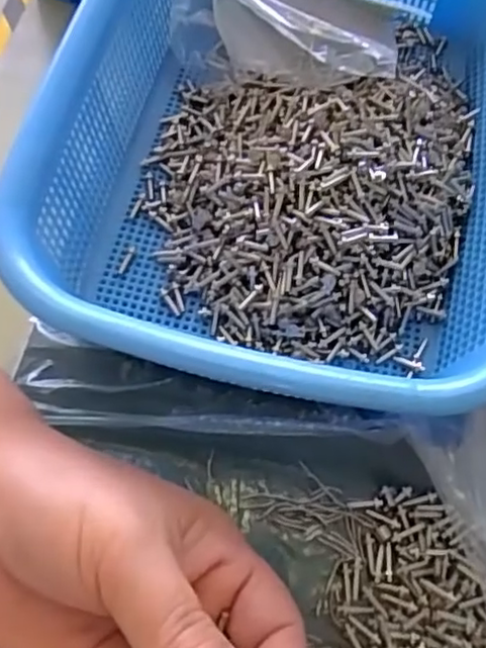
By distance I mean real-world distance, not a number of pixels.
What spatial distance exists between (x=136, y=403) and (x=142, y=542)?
0.09 meters

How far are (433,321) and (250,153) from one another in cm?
11.8

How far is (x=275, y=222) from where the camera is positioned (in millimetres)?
291

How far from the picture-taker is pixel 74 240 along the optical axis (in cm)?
29.1

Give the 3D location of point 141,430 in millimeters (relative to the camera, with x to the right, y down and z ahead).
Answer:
(-42, 44, 279)

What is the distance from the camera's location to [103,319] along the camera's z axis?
225 millimetres

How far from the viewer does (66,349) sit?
292 millimetres

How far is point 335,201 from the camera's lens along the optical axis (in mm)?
290

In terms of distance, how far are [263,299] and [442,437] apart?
0.316ft

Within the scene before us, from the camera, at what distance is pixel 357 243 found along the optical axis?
286 millimetres

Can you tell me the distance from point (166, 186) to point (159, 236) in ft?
0.09

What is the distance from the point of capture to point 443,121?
12.92 inches

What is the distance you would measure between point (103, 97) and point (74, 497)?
0.19 metres

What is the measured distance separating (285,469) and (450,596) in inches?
3.17

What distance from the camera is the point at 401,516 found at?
270 mm

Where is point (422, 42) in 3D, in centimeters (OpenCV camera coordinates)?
(10.9, -17.0, 37.7)

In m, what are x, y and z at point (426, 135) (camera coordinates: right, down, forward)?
(0.093, -0.095, 0.317)

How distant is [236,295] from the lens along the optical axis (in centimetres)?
29.3
